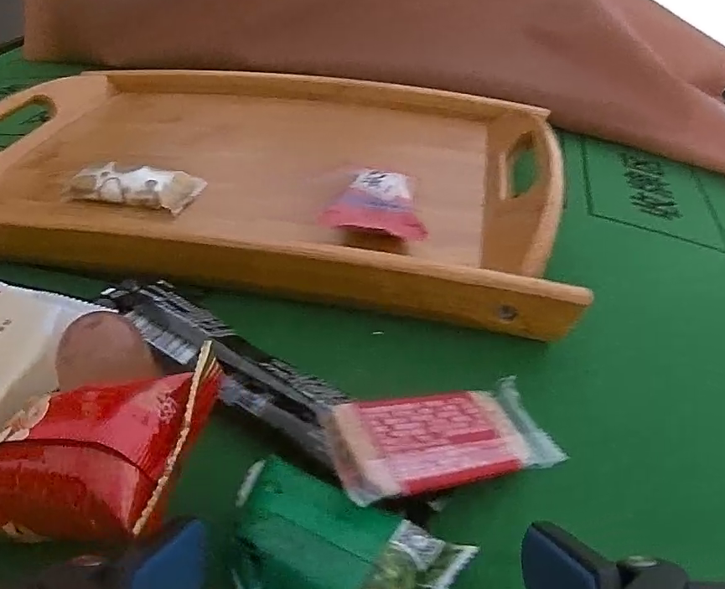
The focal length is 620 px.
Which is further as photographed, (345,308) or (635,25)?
(635,25)

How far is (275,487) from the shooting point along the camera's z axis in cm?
15.5

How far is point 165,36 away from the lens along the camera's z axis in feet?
1.841

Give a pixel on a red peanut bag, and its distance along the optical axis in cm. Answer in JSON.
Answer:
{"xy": [93, 462], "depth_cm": 13.9}

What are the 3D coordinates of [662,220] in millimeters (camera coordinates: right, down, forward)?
(191, -52, 368)

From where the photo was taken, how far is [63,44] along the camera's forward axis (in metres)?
0.603

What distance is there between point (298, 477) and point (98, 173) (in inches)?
8.90

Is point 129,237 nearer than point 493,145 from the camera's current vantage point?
Yes

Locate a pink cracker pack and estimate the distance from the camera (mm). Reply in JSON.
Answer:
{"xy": [437, 441], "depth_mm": 184}

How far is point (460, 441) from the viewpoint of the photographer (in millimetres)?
188

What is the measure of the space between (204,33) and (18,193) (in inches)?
11.71

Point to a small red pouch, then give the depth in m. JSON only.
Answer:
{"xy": [374, 203], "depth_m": 0.278}

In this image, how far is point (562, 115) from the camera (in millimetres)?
480

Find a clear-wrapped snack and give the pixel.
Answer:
(137, 186)

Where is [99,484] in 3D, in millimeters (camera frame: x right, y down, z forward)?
(-63, 44, 135)

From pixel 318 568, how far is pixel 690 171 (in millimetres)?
448

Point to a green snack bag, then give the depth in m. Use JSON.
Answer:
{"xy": [344, 563], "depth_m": 0.137}

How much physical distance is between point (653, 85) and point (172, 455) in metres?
0.486

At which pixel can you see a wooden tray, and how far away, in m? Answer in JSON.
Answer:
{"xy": [227, 261], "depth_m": 0.255}

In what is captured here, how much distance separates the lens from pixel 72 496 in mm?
136

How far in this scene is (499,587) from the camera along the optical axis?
160 millimetres

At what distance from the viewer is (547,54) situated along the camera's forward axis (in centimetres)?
51.1

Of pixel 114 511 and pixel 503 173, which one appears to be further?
pixel 503 173
